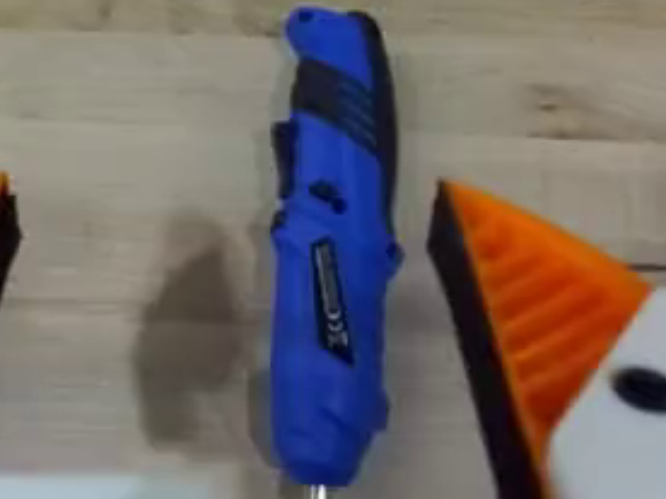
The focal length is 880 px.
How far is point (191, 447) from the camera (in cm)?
38.8
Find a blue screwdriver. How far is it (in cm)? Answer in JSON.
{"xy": [334, 138], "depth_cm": 38.0}
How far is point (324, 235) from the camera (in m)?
0.367
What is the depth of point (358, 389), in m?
0.349
